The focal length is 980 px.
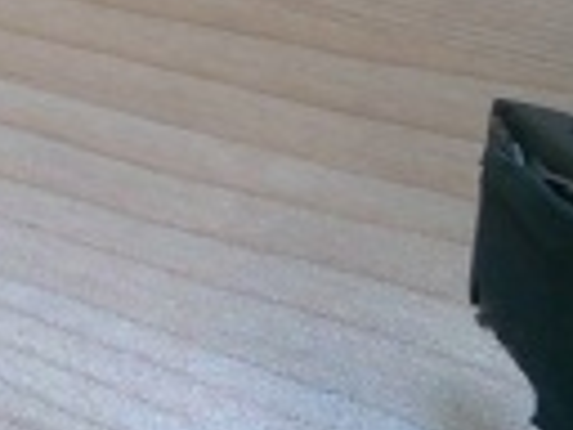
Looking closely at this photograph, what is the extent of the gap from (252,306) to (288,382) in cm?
1.2

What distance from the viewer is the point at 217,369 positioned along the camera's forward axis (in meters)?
0.14

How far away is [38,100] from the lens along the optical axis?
0.548 ft

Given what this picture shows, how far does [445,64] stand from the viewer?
0.16 m

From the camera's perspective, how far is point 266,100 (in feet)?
0.54

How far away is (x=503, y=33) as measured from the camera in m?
0.17

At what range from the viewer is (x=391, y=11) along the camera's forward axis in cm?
17.1

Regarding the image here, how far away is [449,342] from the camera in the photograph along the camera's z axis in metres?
0.14

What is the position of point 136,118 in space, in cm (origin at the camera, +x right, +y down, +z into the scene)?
(-2.6, -1.6, 16.3)

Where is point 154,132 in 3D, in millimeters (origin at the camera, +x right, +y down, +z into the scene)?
(-22, -14, 161)

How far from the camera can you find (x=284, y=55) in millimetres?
168

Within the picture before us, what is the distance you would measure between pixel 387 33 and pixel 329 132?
0.02 meters

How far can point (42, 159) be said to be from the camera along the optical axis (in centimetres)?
16.1

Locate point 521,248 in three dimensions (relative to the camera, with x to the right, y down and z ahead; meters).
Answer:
(0.021, 0.003, 0.095)

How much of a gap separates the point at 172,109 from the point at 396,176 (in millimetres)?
39
